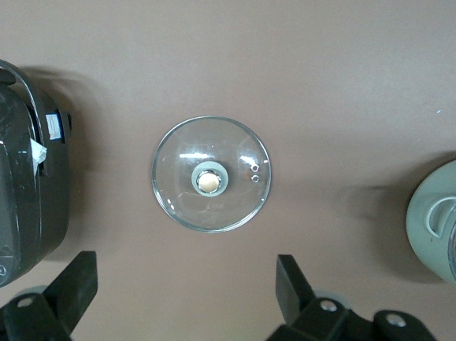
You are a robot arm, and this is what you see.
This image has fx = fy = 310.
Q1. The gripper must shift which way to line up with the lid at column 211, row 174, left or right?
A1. Easy: right.

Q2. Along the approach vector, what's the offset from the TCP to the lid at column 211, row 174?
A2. Still 397 millimetres.

